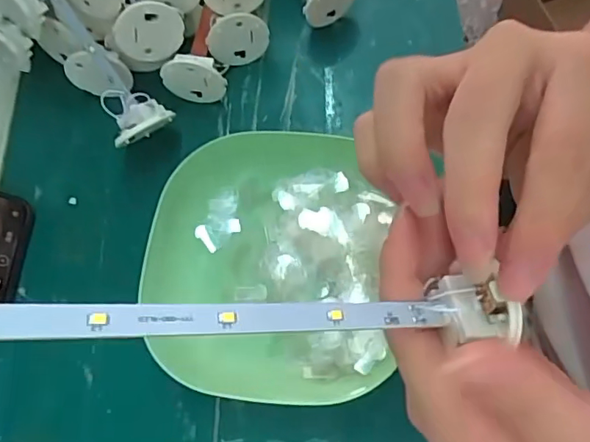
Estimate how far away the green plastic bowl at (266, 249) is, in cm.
28.7
